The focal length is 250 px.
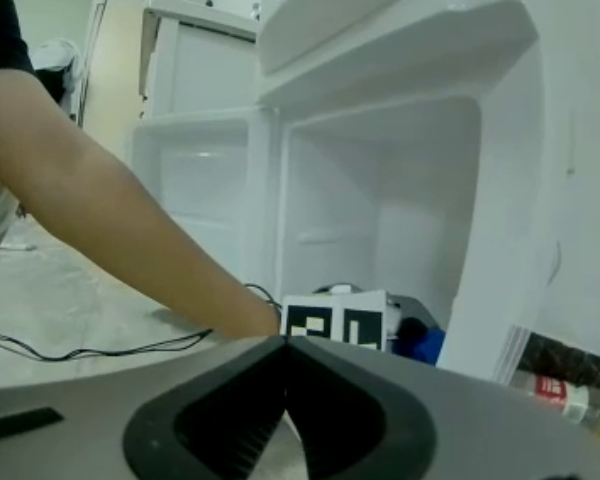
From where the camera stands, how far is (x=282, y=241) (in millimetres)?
348

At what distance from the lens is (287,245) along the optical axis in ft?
1.152

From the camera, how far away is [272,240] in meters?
0.351

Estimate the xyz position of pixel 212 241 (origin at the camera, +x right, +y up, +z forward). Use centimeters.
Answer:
(-15.6, -0.5, 44.3)

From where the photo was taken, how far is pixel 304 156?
32.7cm

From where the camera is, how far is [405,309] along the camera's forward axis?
0.852ft

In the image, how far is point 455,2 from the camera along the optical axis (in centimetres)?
8.9

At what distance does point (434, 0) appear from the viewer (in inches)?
3.77

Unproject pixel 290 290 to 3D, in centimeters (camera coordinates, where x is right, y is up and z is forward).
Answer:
(-1.3, -7.4, 37.0)

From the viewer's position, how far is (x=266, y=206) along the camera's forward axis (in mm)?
335

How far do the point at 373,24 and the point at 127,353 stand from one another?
523mm

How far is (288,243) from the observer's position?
352 mm

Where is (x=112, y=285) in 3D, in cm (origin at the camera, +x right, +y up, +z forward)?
(-45.2, -12.1, 53.2)
